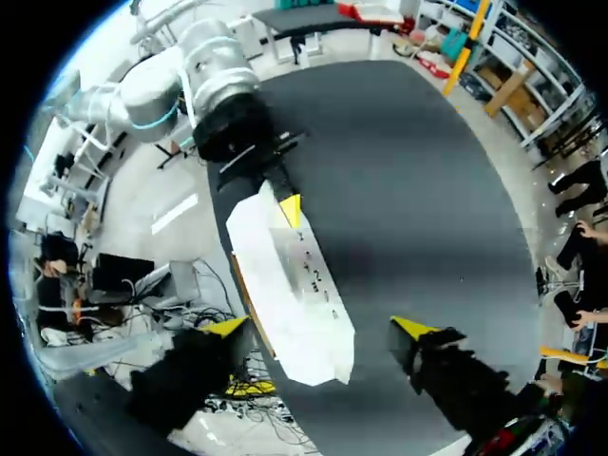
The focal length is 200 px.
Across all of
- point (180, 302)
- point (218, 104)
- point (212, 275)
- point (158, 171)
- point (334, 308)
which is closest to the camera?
point (218, 104)

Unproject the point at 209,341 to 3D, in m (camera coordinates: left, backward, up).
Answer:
(0.044, -0.065, -0.040)

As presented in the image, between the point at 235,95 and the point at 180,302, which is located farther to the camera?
the point at 180,302

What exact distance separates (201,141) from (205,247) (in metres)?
1.230

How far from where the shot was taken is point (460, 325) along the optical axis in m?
0.302

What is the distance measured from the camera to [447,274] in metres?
0.323

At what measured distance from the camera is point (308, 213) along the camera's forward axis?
36.5cm

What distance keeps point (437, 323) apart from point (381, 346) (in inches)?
4.66

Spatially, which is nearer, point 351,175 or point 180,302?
point 351,175

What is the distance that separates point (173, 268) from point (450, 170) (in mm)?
1240

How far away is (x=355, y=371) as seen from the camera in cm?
30.9

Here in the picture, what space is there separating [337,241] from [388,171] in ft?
0.586

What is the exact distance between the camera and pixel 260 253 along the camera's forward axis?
184 mm

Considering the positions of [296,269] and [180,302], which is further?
[180,302]

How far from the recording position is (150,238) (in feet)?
4.168

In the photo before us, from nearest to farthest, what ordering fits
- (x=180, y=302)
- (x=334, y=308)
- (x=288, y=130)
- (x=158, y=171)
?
(x=334, y=308)
(x=288, y=130)
(x=180, y=302)
(x=158, y=171)

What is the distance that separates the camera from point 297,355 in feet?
0.536

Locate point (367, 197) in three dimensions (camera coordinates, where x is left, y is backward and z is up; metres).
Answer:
(-0.093, -0.361, 0.088)

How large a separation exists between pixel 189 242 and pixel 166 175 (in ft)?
2.622

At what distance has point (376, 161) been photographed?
372mm

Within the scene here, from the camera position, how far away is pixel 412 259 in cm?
33.5

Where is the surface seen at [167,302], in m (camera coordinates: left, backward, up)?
(0.829, -0.833, -0.324)

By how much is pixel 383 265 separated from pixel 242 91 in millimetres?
349
